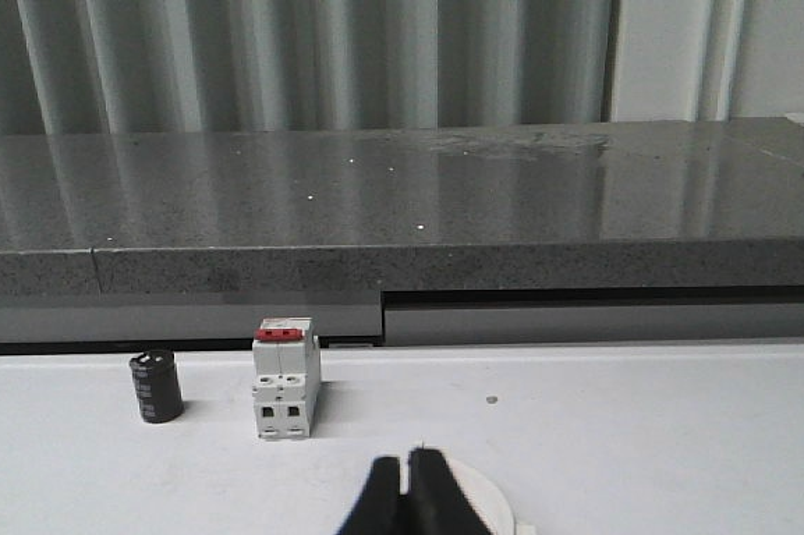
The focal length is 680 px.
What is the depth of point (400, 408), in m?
0.506
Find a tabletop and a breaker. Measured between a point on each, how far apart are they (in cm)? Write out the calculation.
Tabletop: at (687, 461), depth ≈ 44.0 cm
Breaker: at (286, 381), depth ≈ 45.9 cm
Difference across the image ≈ 26.4 cm
Depth difference = 45.9 - 44.0 = 1.9 cm
Total distance = √(difference across the image² + depth difference²) = √(26.4² + 1.9²) = 26.5 cm
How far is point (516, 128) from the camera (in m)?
1.025
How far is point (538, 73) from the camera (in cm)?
102.4
